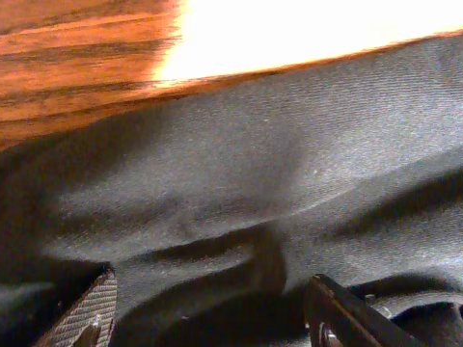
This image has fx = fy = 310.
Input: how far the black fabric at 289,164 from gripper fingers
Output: 4.4 centimeters
